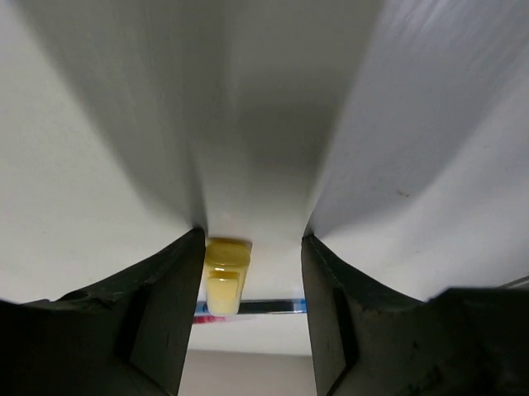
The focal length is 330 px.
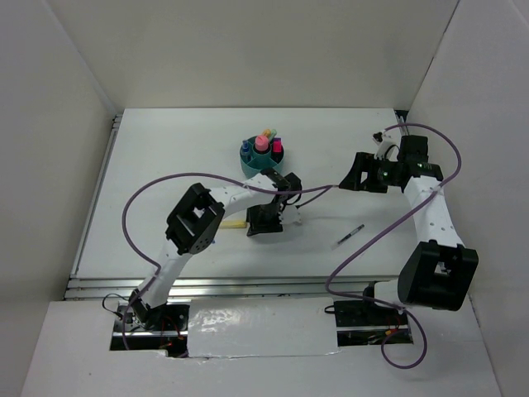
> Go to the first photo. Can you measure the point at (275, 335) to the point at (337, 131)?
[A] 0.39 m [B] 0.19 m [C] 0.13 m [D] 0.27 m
A
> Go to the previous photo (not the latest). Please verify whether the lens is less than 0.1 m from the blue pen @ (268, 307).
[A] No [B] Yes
A
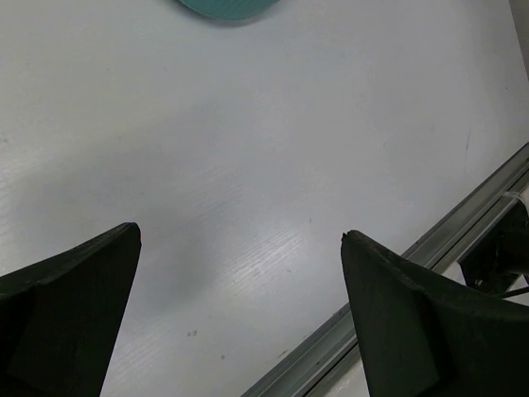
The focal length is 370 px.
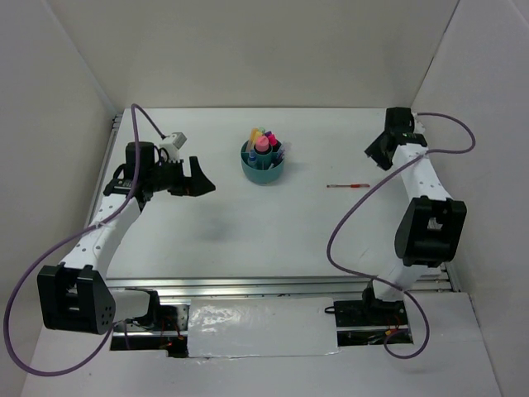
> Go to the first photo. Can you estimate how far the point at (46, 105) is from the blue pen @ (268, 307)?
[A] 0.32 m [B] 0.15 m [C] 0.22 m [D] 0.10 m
C
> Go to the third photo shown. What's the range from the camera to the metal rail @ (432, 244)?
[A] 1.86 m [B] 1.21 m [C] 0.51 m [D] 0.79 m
C
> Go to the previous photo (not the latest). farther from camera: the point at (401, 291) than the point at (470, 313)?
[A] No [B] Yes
B
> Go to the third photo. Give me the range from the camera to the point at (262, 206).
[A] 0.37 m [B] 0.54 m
A
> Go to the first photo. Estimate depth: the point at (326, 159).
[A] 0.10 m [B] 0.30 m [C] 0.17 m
A
